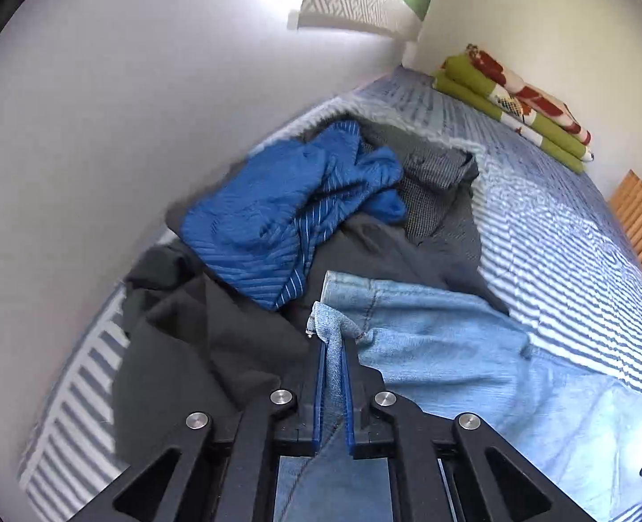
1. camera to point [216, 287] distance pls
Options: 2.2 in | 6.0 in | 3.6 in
6.0 in
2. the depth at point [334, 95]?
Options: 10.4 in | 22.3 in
22.3 in
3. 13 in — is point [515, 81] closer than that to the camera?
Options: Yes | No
No
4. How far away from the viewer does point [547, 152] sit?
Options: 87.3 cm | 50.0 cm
87.3 cm
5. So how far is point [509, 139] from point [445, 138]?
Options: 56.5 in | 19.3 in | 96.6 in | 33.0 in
19.3 in
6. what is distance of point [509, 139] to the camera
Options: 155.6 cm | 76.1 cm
76.1 cm
